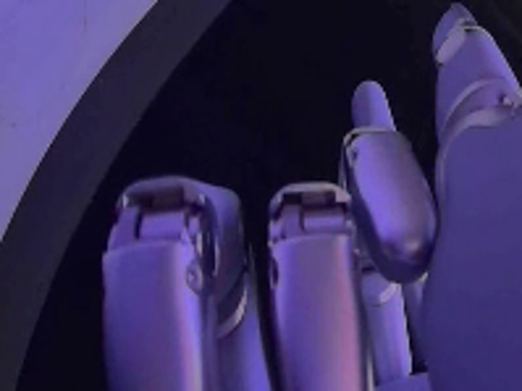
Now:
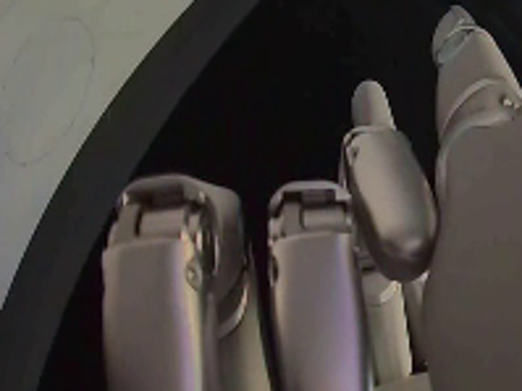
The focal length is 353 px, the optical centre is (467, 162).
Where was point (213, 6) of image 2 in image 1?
out of view
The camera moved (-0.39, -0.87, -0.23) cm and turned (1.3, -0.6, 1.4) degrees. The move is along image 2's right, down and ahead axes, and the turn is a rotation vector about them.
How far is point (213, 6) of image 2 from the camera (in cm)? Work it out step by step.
Same point in image 1: out of view, so can't triangulate
Estimated depth ≈ 26.4 cm
